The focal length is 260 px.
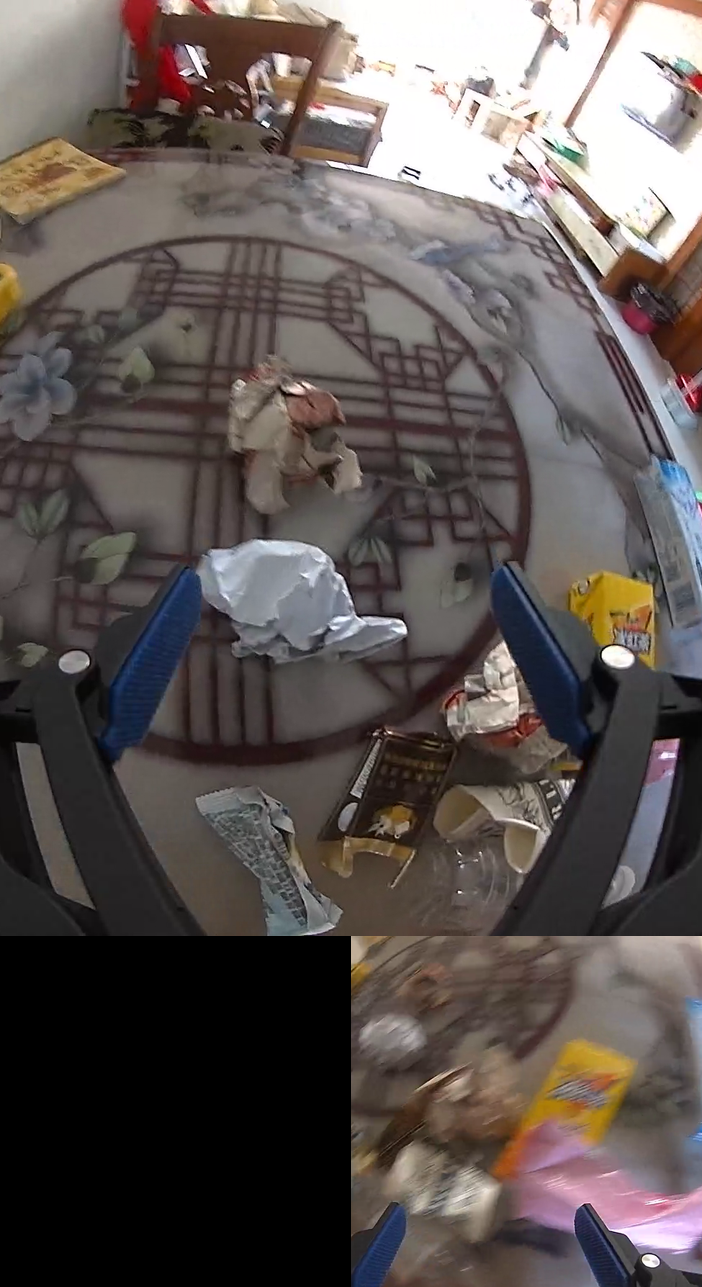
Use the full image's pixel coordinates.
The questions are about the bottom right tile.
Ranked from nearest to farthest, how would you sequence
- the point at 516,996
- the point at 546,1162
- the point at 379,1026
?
the point at 546,1162 < the point at 379,1026 < the point at 516,996

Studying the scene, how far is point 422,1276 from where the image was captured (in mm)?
194

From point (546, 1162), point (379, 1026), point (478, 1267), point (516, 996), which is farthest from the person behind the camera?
point (516, 996)

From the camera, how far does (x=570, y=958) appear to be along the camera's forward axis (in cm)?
33.4

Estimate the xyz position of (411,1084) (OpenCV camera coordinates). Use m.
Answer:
(-0.135, -0.034, 0.285)

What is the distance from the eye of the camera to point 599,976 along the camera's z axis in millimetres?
310

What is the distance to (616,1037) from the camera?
0.872ft

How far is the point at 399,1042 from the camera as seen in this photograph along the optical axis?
0.850ft

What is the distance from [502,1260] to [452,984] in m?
0.368

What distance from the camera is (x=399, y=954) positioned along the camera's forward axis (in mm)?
452

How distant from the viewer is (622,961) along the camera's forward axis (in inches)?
12.55

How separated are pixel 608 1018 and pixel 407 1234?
0.316 metres

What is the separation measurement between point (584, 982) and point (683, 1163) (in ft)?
0.801

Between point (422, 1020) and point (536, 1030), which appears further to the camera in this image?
point (422, 1020)

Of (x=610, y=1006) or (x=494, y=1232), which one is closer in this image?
(x=494, y=1232)

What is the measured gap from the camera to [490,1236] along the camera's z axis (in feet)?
0.670

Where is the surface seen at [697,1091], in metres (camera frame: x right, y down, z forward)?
(0.178, -0.026, 0.226)

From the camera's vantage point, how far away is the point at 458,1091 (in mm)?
207

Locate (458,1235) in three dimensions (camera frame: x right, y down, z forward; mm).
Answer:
(-59, 110, 208)

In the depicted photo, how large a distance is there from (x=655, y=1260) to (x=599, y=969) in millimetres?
353

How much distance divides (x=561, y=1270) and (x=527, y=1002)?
29.3cm

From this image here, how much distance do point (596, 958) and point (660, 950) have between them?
12.5 cm

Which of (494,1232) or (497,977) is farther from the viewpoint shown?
(497,977)
